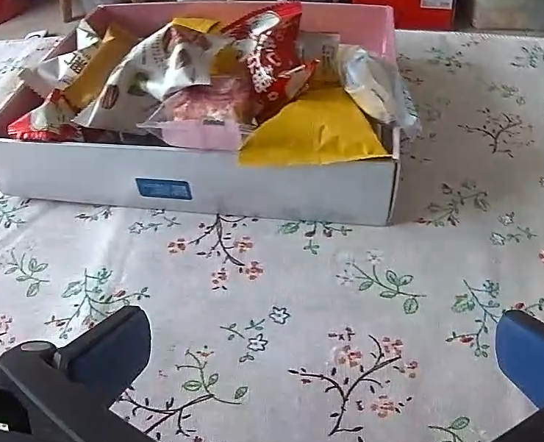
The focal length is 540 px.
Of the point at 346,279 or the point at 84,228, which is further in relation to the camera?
the point at 84,228

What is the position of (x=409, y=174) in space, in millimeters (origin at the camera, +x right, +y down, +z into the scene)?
(84, -28, 325)

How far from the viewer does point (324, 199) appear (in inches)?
11.24

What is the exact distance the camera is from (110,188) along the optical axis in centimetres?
30.8

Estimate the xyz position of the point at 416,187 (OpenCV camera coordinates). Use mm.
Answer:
(86, -19, 318)

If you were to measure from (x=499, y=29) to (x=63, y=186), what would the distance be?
44.19 inches

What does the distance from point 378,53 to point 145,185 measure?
0.741 ft

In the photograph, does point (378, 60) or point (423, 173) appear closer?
point (378, 60)

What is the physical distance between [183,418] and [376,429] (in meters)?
0.08

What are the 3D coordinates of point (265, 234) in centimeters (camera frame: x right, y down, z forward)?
(-0.4, 0.8, 29.5)

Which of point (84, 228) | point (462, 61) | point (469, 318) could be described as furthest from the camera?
point (462, 61)

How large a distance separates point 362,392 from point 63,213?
20.8 centimetres

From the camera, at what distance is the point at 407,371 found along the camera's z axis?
0.23 m

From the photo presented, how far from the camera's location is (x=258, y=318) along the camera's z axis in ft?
0.85

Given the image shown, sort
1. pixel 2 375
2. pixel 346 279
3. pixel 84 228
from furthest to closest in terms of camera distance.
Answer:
pixel 84 228 → pixel 346 279 → pixel 2 375

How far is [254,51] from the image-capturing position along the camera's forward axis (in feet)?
0.99

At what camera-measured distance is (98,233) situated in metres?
0.31

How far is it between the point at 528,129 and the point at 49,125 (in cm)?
31.5

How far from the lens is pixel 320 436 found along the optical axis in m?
0.21

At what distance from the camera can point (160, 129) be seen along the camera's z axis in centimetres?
26.5

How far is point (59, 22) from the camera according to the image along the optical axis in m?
1.28

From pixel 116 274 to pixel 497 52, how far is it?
1.180ft
